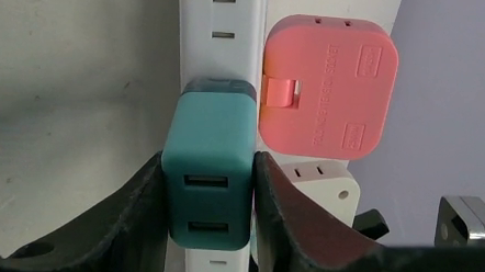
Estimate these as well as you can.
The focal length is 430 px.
how long is the teal USB plug
Measure in centimetres. Digits only. Answer: 5.7
